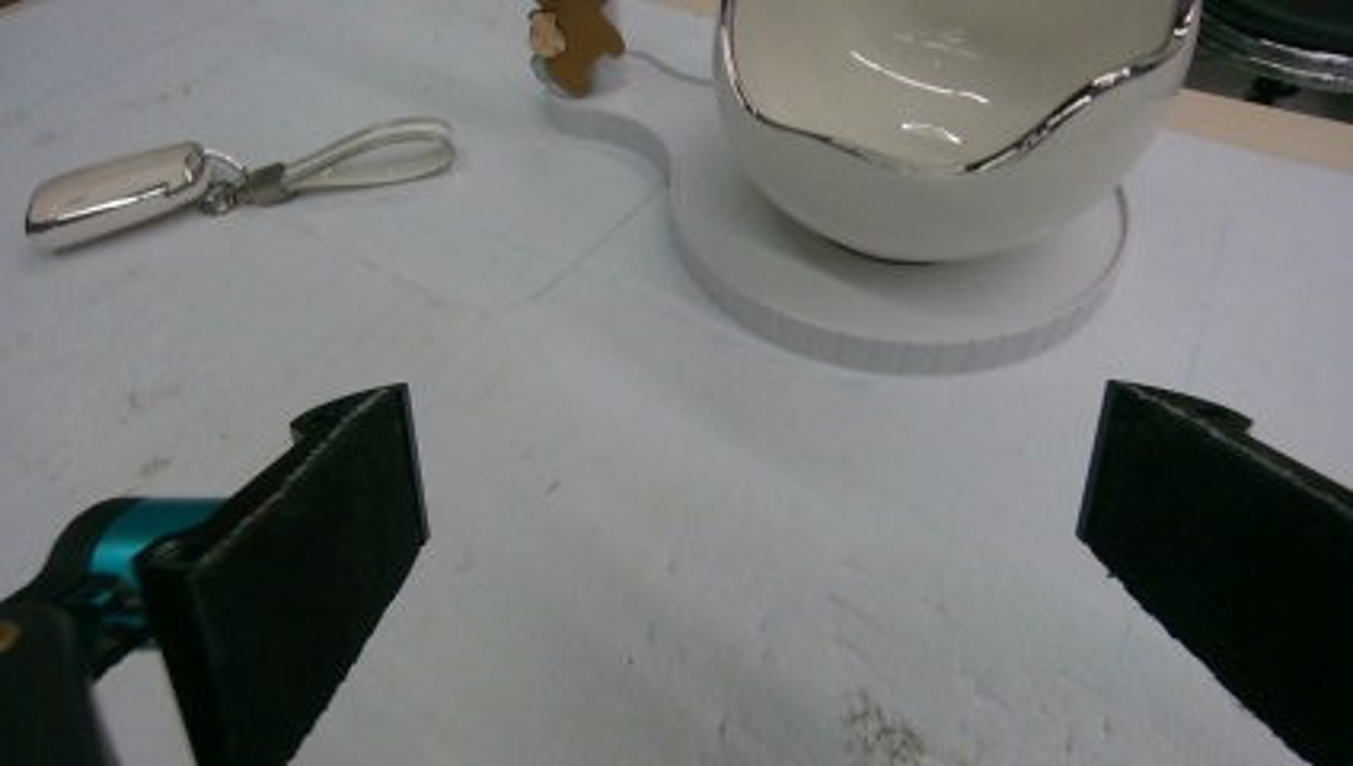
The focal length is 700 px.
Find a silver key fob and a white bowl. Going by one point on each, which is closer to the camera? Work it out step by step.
Silver key fob: pixel (119, 193), depth ≈ 28.3 cm
White bowl: pixel (936, 119), depth ≈ 25.1 cm
Comparison: 25.1 < 28.3
Closer: white bowl
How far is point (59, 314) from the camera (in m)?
0.261
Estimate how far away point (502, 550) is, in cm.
19.1
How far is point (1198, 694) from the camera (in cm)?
16.0
